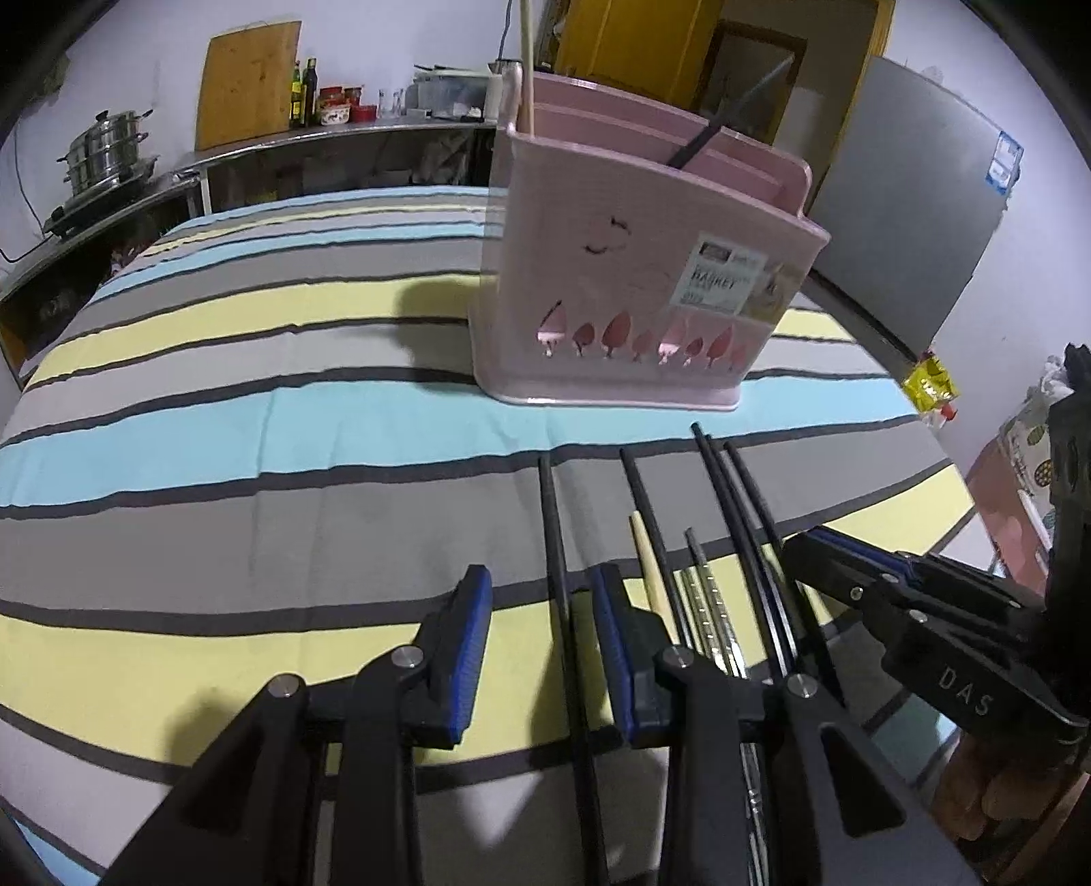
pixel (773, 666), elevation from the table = 0.0 cm
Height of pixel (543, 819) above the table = 0.0 cm
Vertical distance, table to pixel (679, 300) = 5.4 cm
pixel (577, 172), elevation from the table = 9.8 cm
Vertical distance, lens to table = 12.3 cm
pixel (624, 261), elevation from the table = 6.7 cm
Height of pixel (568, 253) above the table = 6.6 cm
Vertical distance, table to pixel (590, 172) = 9.9 cm
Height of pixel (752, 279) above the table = 7.3 cm
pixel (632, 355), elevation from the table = 2.3 cm
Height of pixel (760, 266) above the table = 8.0 cm
